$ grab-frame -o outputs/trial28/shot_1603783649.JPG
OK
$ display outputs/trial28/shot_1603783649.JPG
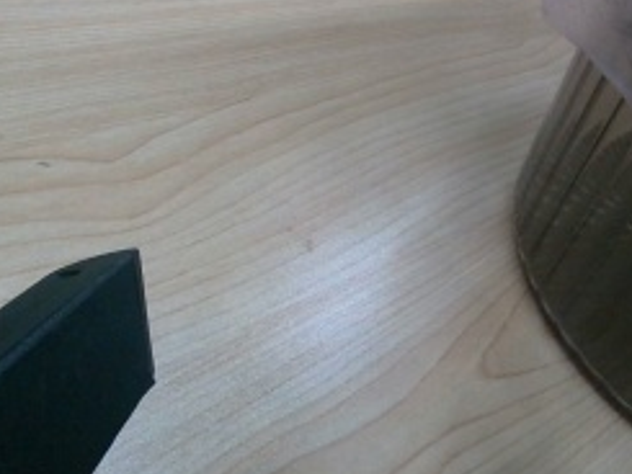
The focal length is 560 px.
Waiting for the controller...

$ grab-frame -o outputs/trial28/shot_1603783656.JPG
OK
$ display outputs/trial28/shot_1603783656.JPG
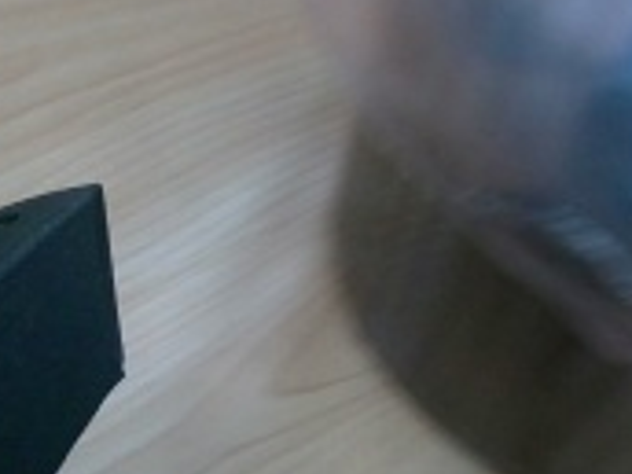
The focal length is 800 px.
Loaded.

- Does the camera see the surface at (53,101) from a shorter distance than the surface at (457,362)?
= No.
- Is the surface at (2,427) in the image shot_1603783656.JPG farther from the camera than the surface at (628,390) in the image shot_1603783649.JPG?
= No.
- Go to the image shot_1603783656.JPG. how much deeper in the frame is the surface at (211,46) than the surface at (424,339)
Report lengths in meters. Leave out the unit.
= 0.075
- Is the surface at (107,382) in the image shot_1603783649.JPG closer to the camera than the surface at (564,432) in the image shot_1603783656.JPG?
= Yes.
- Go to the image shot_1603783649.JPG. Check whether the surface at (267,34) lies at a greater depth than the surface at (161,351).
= Yes.
